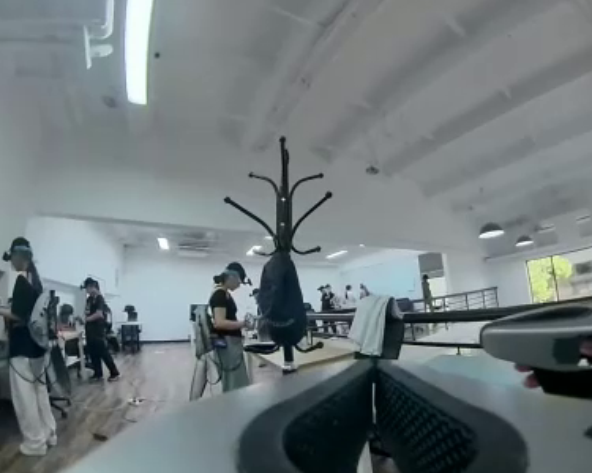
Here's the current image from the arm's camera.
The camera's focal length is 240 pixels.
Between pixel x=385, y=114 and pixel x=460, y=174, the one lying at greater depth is pixel x=460, y=174.
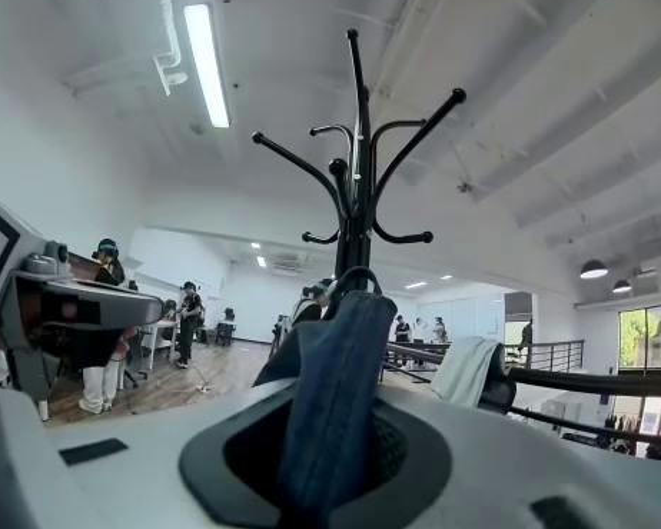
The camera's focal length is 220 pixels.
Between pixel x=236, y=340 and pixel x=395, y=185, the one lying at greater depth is pixel x=236, y=340.
